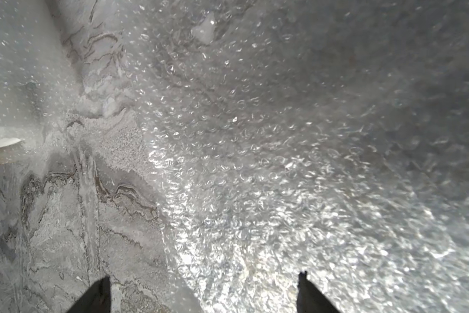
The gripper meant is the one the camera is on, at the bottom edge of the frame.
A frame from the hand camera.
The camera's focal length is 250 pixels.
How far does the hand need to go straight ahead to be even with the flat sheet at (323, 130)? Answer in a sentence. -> The axial distance from the jaws to the flat sheet at (323, 130) is 0.072 meters.
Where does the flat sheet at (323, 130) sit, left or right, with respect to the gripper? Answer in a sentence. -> To center on the flat sheet at (323, 130), the arm must translate right.
